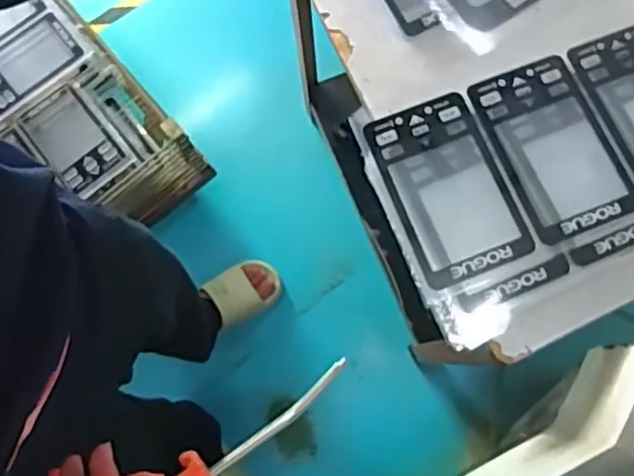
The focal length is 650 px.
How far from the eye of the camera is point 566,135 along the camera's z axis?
690 millimetres

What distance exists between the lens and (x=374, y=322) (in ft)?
4.814

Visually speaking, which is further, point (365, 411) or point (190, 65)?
point (190, 65)

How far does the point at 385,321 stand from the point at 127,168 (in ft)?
2.152

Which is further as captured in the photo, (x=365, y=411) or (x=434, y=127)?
(x=365, y=411)

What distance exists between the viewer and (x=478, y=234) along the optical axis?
2.786ft

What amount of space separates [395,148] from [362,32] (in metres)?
0.185

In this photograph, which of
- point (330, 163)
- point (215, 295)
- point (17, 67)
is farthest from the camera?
point (330, 163)

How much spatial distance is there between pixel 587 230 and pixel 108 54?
0.982 meters

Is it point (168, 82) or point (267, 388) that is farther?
point (168, 82)

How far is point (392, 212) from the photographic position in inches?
27.76

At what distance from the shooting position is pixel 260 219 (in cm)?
162.1

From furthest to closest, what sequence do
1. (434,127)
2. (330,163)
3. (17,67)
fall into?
(330,163), (17,67), (434,127)

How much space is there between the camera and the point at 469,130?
0.698 m

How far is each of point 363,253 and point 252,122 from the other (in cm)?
48.0

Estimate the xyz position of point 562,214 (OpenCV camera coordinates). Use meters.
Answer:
(0.257, -0.028, 0.676)

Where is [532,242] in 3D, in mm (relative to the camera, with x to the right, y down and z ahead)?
(223, 1, 675)

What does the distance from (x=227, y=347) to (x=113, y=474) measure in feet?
3.540

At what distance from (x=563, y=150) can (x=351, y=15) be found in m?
0.312

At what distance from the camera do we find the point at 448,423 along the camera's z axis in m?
1.389

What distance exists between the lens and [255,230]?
161.6 cm

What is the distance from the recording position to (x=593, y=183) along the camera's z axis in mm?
679

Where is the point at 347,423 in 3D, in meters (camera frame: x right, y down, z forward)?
(0.064, 0.365, 1.401)
